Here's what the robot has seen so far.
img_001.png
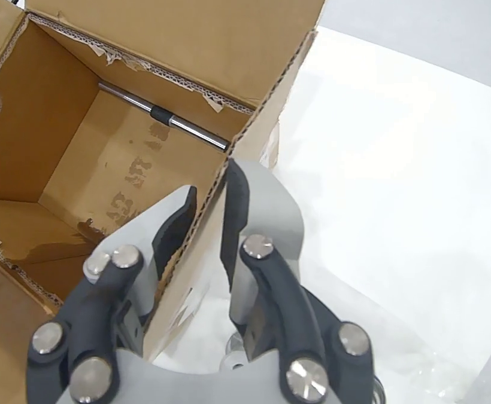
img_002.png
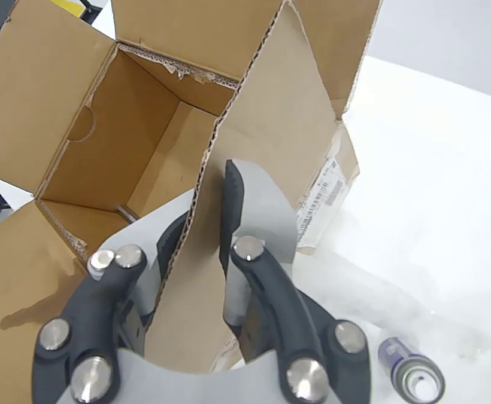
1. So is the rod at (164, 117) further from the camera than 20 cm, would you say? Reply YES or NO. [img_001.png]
YES
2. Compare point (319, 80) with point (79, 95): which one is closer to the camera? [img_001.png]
point (79, 95)
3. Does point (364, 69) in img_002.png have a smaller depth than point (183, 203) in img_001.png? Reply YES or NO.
NO
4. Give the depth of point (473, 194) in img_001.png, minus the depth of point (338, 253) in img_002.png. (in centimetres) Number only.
-7.2
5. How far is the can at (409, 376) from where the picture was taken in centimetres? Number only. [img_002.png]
28.4
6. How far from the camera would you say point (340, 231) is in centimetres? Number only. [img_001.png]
36.4
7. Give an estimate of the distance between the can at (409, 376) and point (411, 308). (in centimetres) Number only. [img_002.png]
11.4
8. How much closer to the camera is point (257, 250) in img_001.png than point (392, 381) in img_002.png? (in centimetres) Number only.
21.4
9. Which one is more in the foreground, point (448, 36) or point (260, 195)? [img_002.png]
point (260, 195)
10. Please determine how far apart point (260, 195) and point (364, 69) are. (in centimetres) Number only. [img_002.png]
45.1
